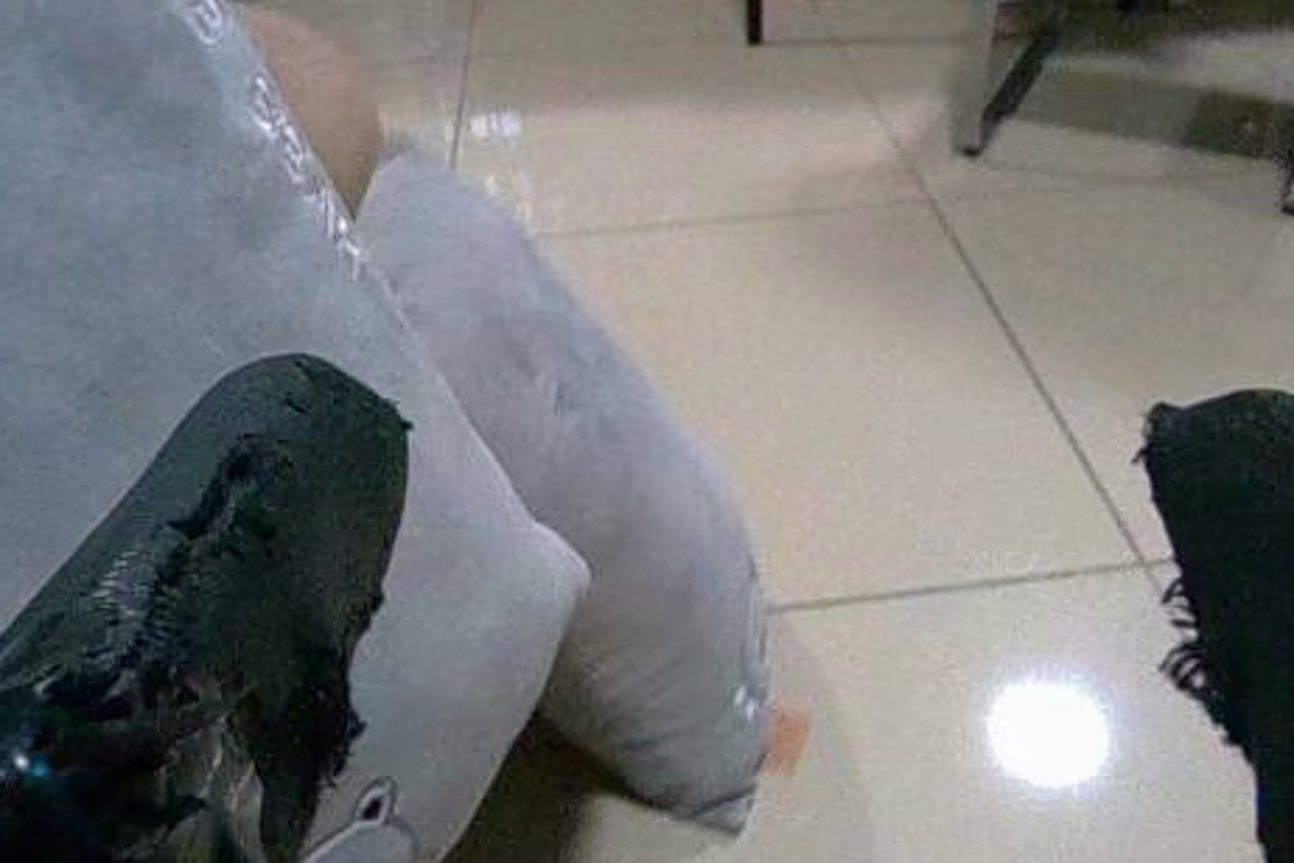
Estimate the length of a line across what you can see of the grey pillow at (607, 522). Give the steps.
Physical size ≈ 38.7 cm
Edges: (483, 196), (722, 825)
Size in pixels = √((722 - 483)² + (825 - 196)²) = 673 px
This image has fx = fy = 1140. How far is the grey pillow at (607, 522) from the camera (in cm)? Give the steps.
Distance = focal length · physical size / size in pixels = 1140 · 38.7 / 673 = 65.6 cm
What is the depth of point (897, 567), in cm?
83.7
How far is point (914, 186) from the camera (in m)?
1.284
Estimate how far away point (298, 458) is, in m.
0.080
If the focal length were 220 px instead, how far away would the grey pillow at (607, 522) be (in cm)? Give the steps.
Distance = focal length · physical size / size in pixels = 220 · 38.7 / 673 = 12.7 cm
